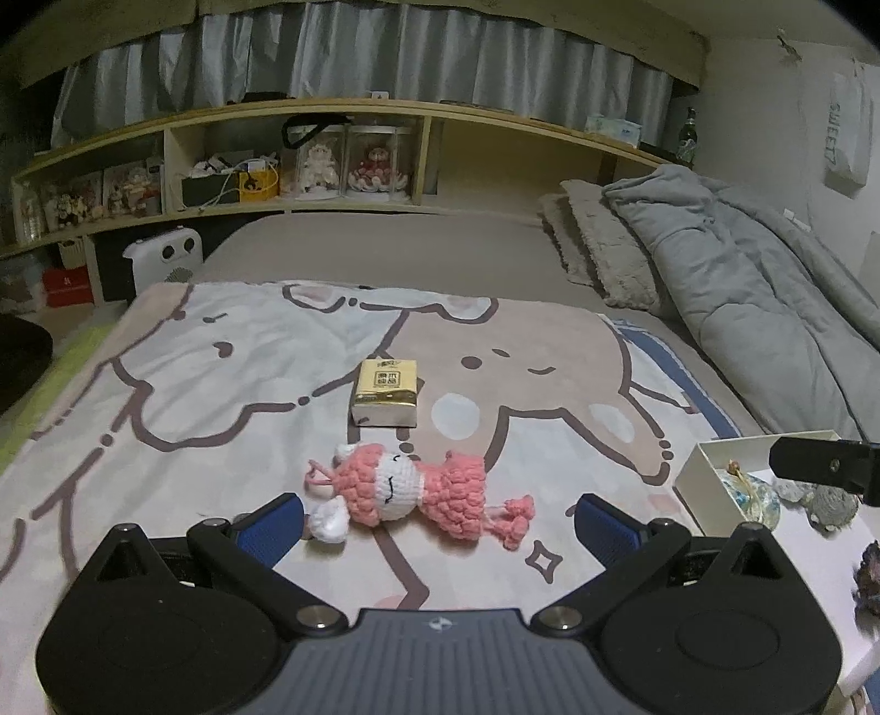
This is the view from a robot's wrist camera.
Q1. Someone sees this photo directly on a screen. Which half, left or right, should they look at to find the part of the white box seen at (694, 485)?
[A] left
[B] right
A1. B

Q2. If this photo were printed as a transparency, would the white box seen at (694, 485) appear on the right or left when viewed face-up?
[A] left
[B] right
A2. B

